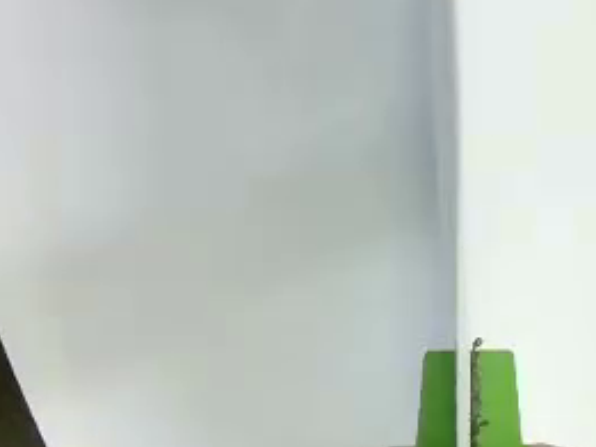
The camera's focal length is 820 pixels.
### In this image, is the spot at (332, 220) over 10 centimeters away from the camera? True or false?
true

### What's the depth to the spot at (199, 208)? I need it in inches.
7.7

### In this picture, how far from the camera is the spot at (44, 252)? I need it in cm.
18.0

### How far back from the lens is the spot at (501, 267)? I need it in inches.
9.8

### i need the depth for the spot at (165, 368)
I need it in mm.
203

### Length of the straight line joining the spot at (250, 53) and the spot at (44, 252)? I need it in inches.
2.6

